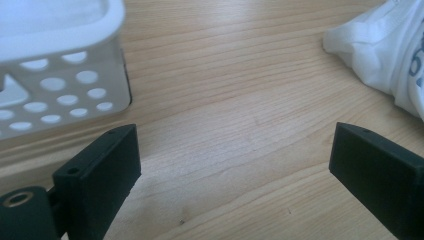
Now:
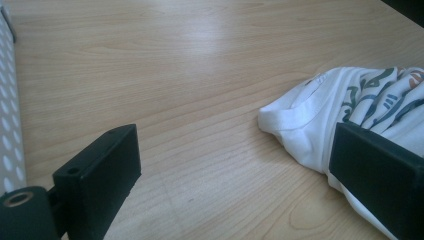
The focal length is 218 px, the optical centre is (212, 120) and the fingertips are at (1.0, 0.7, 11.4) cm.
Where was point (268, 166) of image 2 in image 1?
[332, 82]
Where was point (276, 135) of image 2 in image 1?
[344, 52]
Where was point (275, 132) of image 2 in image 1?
[345, 47]
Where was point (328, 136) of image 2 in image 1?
[403, 51]
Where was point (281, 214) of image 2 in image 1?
[346, 121]
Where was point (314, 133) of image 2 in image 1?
[386, 51]
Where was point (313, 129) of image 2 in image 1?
[386, 47]
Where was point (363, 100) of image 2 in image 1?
out of view
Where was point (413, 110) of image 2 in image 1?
out of view
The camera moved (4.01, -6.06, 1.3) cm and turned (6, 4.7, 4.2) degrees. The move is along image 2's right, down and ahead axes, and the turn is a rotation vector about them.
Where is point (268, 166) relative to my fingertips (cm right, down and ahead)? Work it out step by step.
Match in image 1: (332, 82)
Lens distortion: small
Corrected for the turn = (332, 82) rotated by (-6, -4.7, -4.2) degrees = (306, 99)
Disparity in y = 99 - 166 = -67 px
Pixels from centre = 99 - 120 = -21 px
Depth = (focal length × move down - pixels from centre × move ahead) / disparity = (218 × (-6.06) - (-21) × 1.3) / (-67) = (-1321.08 - (-27.3)) / (-67) = -1293.78 / (-67) = 19.3 cm
Right of the camera = (x - centre x) × depth / focal length = (268 - 212) × 19.3 / 218 = 5.0 cm
Down from the camera = (y - centre y) × depth / focal length = (166 - 120) × 19.3 / 218 = 4.1 cm
From the fingertips = (right, down, depth) - fingertips = (5.0, 4.1, 19.3) - (1.0, 0.7, 11.4) = (4.0, 3.4, 7.9) cm
Is that point where the fingertips would close? no
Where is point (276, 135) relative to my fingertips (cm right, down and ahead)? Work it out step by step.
Match in image 1: (344, 52)
Lens distortion: small
Corrected for the turn = (344, 52) rotated by (-6, -4.7, -4.2) degrees = (313, 71)
Disparity in y = 71 - 135 = -64 px
Pixels from centre = 71 - 120 = -49 px
Depth = (focal length × move down - pixels from centre × move ahead) / disparity = (218 × (-6.06) - (-49) × 1.3) / (-64) = (-1321.08 - (-63.7)) / (-64) = -1257.38 / (-64) = 19.6 cm
Right of the camera = (x - centre x) × depth / focal length = (276 - 212) × 19.6 / 218 = 5.8 cm
Down from the camera = (y - centre y) × depth / focal length = (135 - 120) × 19.6 / 218 = 1.3 cm
From the fingertips = (right, down, depth) - fingertips = (5.8, 1.3, 19.6) - (1.0, 0.7, 11.4) = (4.8, 0.6, 8.2) cm
Is that point where the fingertips would close? no
